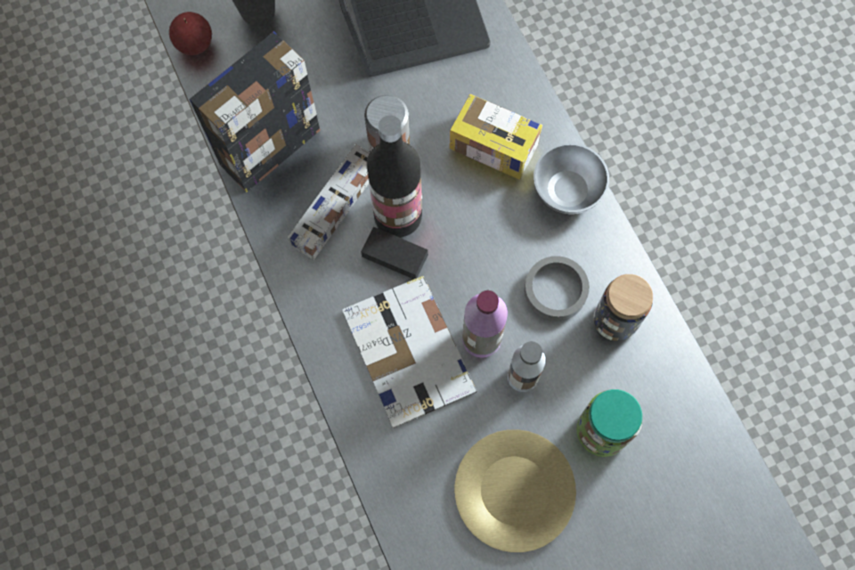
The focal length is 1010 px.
Does the jar at x=623, y=306 measure wider than 0.14 m across?
=> No.
How wide is the bowl at x=571, y=178, for grasping purposes, in m? Answer in a sentence.
=> The bowl at x=571, y=178 has a width of 0.11 m.
Give an estimate of the overall length of the box at x=331, y=204. Give it in m. Answer in a sentence.
=> The estimate for the length of the box at x=331, y=204 is 0.19 m.
how wide would u say the box at x=331, y=204 is
Give it in m. Answer in a sentence.
=> The physical width of the box at x=331, y=204 comes out to 0.05 m.
How long would a straight line from the box at x=331, y=204 to the plate at x=515, y=491 be, in m? Answer in a sentence.
=> The box at x=331, y=204 and the plate at x=515, y=491 are 0.51 m apart.
